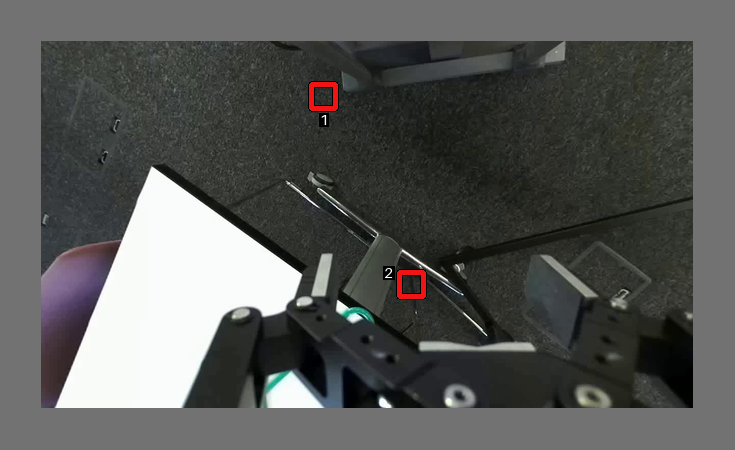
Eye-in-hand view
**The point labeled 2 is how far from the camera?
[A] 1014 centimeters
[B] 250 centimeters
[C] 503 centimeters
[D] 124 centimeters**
[D]

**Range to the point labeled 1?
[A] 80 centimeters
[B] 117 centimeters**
[B]

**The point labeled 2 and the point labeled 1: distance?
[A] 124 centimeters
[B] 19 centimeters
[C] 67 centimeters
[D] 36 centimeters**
[C]

